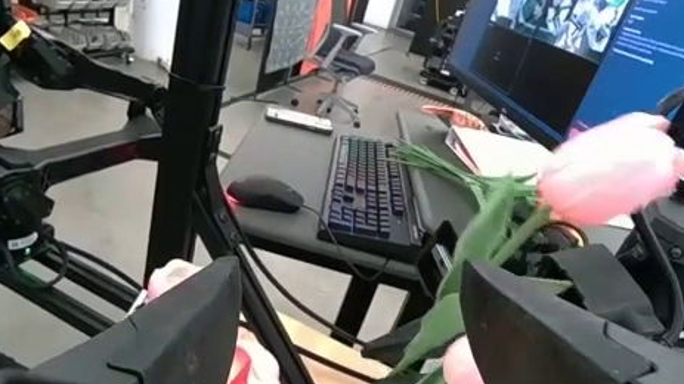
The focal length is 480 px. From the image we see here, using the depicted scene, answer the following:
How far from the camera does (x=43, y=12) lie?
3427 mm

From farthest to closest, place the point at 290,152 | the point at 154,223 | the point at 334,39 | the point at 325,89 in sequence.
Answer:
the point at 325,89 → the point at 334,39 → the point at 290,152 → the point at 154,223

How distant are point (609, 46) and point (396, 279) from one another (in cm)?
44.6

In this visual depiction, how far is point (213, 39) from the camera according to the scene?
35.1cm

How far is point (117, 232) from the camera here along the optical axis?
6.770 ft

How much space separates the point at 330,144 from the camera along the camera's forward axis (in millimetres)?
1075

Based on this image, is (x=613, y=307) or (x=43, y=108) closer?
(x=613, y=307)

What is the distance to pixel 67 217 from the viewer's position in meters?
2.05

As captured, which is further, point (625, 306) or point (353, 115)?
point (353, 115)

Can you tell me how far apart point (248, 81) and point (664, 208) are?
434.0cm

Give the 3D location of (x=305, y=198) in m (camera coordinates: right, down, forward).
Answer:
(-0.064, 0.011, 0.801)

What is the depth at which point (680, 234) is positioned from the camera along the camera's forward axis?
0.27 meters

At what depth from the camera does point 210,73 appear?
1.186 ft

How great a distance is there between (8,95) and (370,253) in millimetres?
499

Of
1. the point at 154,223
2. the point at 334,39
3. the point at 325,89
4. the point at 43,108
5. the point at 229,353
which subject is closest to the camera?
the point at 229,353

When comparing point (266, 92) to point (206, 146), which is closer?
point (206, 146)

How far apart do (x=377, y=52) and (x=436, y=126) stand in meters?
4.54

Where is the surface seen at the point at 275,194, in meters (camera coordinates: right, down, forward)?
(-0.106, 0.004, 0.745)

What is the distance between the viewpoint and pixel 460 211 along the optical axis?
0.76 m

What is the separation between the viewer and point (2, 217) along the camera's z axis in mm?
523

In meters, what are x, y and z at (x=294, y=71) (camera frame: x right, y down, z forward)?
(-0.460, -1.146, 4.540)

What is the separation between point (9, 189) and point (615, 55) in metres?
0.79

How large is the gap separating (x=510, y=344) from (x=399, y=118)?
1113mm
